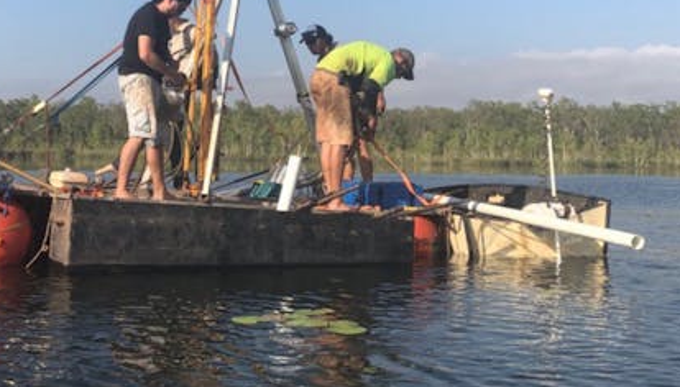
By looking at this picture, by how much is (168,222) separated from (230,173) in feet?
122

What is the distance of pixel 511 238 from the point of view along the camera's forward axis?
14.9 m

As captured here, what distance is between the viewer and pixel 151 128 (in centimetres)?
1091

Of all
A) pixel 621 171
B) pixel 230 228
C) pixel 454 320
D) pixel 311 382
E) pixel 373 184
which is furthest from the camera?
pixel 621 171

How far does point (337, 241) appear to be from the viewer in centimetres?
1272

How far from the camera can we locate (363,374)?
7.32 m

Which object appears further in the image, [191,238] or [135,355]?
[191,238]

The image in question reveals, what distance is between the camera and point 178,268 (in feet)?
37.7

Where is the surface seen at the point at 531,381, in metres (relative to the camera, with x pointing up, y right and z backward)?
(-1.56, 1.58, -7.41)

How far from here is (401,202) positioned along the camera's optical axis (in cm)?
1496

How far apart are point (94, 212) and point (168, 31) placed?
8.58ft

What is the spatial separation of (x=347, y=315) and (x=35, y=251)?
16.3 feet

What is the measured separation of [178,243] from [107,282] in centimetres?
109

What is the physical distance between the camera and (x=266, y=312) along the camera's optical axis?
9.67 metres

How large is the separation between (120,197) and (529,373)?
18.8ft

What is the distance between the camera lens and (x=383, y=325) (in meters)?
9.30

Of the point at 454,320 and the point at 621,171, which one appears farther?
the point at 621,171

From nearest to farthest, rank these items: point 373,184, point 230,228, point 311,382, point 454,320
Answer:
point 311,382 < point 454,320 < point 230,228 < point 373,184

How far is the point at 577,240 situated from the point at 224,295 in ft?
23.4

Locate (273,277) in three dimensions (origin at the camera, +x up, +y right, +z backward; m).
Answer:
(-1.17, -0.93, -11.94)

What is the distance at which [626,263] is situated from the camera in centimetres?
1547

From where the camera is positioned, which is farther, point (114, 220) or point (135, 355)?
point (114, 220)

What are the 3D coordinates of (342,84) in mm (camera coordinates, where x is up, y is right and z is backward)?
(1622, 29, -12824)
